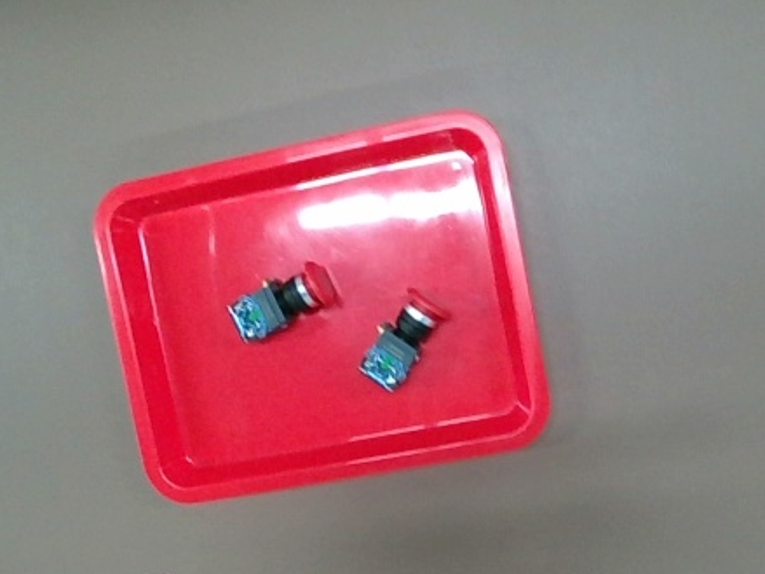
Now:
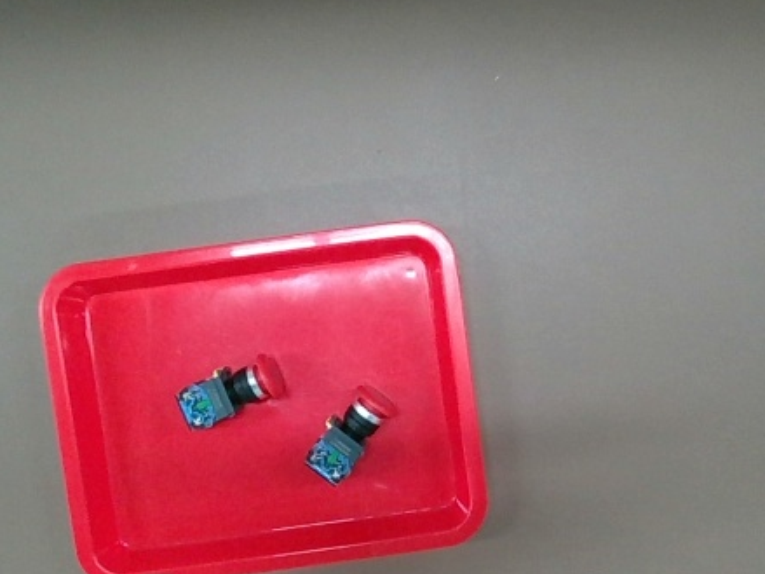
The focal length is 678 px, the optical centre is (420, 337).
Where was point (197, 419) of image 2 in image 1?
[250, 331]
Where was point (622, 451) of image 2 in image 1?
[695, 346]
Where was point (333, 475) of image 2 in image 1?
[388, 381]
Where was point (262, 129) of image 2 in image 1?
[298, 33]
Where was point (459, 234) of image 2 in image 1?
[505, 124]
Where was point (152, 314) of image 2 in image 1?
[203, 230]
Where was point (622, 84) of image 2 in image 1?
out of view
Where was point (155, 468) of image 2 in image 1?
[214, 383]
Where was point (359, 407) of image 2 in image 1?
[412, 309]
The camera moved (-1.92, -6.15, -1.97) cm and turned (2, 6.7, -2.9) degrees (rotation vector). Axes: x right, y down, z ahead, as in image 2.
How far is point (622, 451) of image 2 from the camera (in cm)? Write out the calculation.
Same point in image 1: (695, 346)
Lens distortion: small
With the camera's turn undone = (695, 346) rotated by (-2, -6.7, 2.9) degrees = (605, 380)
Parallax in y = 380 − 451 = -71 px
Pixels from centre = 380 − 337 = 43 px
Depth = (focal length × move down − pixels from centre × move ahead) / parallax = (678 × (-6.15) − 43 × (-1.97)) / (-71) = (-4169.7 − (-84.71)) / (-71) = -4084.99 / (-71) = 57.5 cm
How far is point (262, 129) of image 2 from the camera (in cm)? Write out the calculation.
Same point in image 1: (298, 33)
Lens distortion: small
With the camera's turn undone = (298, 33) rotated by (-2, -6.7, 2.9) degrees = (232, 45)
Parallax in y = 45 − 129 = -84 px
Pixels from centre = 45 − 337 = -292 px
Depth = (focal length × move down − pixels from centre × move ahead) / parallax = (678 × (-6.15) − (-292) × (-1.97)) / (-84) = (-4169.7 − 575.24) / (-84) = -4744.94 / (-84) = 56.5 cm
